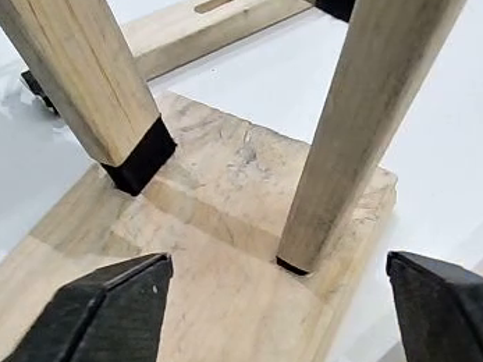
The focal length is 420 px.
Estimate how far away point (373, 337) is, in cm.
18.5
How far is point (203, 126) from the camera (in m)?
0.213
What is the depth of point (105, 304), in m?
0.072
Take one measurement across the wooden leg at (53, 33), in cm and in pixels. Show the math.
Physical size ≈ 3.4 cm
Edge pixels: (21, 55), (105, 1)
Size in pixels = √((105 - 21)² + (55 - 1)²) = 100 px
